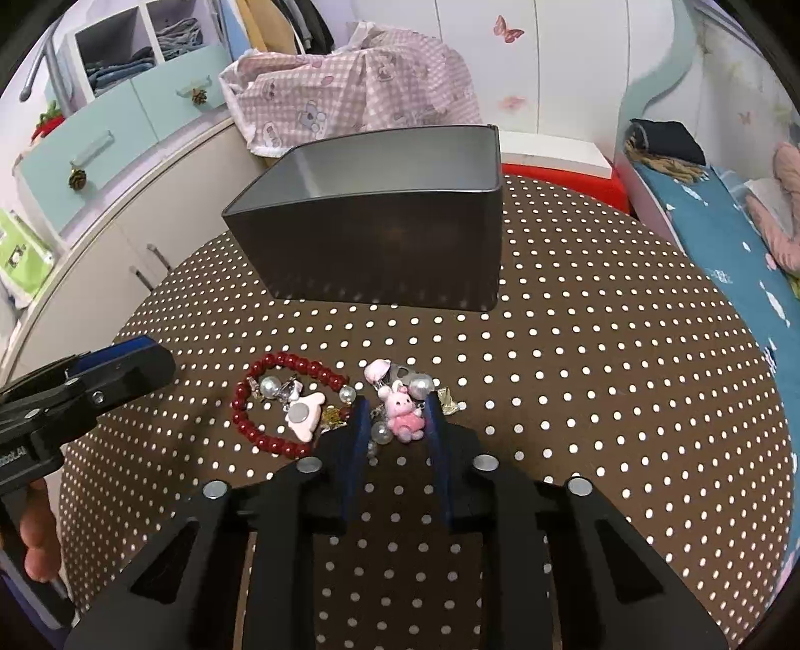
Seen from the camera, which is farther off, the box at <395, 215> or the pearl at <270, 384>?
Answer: I'd go with the pearl.
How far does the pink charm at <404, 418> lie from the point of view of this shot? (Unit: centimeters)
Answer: About 11.9 cm.
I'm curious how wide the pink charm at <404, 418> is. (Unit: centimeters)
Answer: About 1.3 cm, judging by the image.
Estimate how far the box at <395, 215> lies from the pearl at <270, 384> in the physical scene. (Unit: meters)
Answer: That's roughly 0.098 m.
